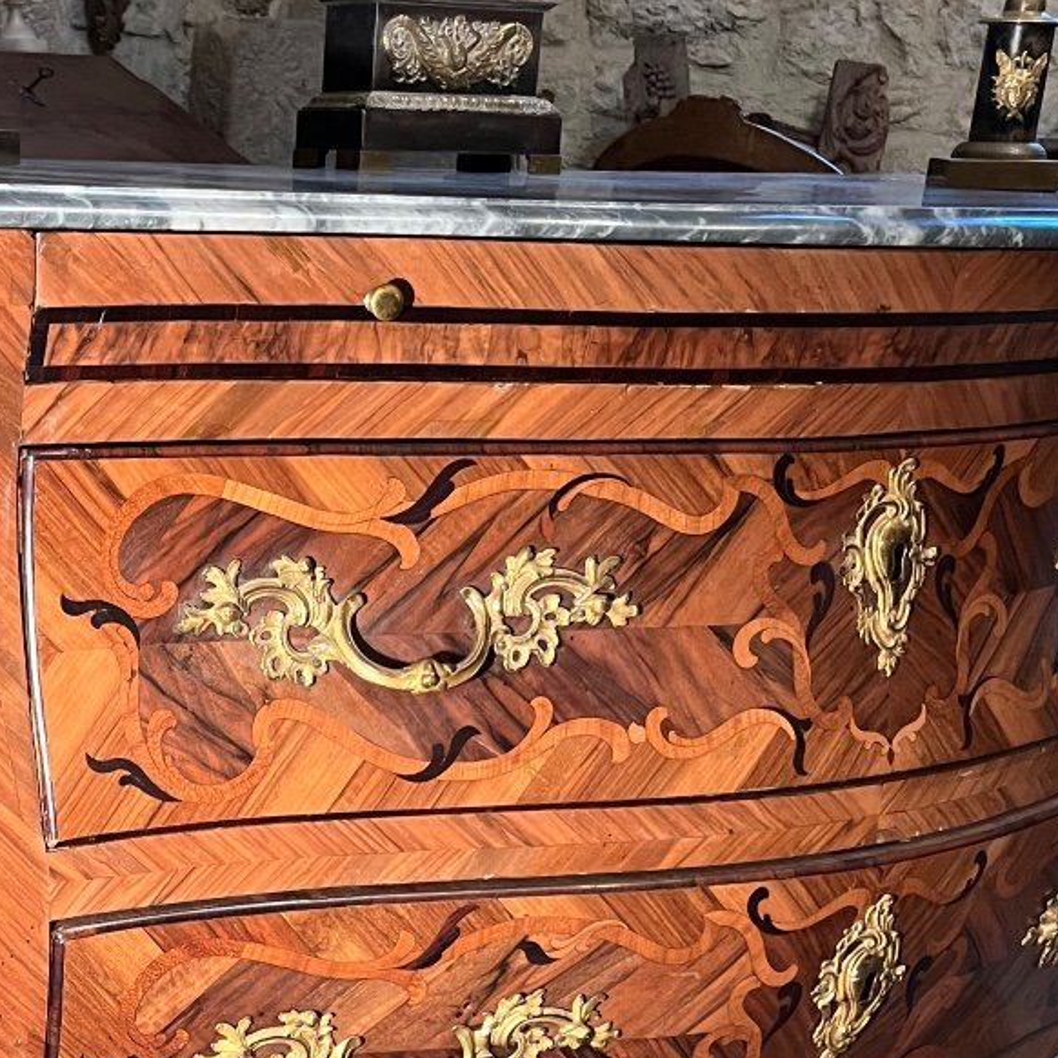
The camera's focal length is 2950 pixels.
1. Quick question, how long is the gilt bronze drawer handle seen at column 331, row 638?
About 0.9 feet.
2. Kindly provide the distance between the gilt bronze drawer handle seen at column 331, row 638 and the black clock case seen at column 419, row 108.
I'd say 2.1 feet.
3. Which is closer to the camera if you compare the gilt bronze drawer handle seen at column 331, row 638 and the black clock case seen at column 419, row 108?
Going with the gilt bronze drawer handle.
